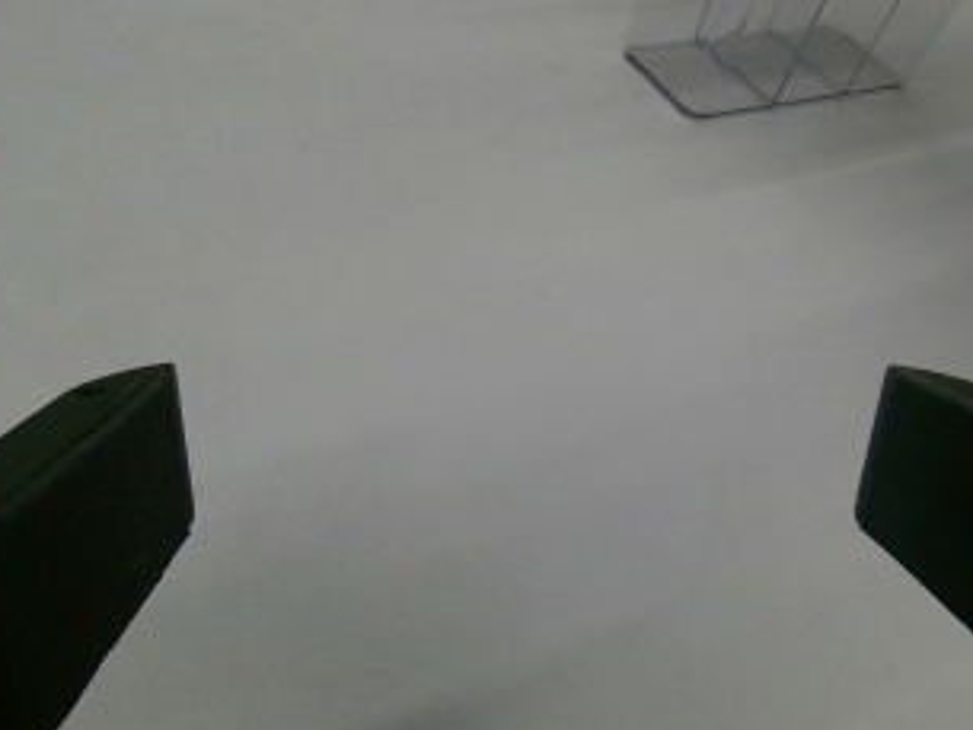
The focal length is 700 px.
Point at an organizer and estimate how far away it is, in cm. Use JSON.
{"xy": [735, 55], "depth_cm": 30.8}
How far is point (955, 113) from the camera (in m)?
0.318
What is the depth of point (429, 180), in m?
0.248
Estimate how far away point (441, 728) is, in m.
0.140
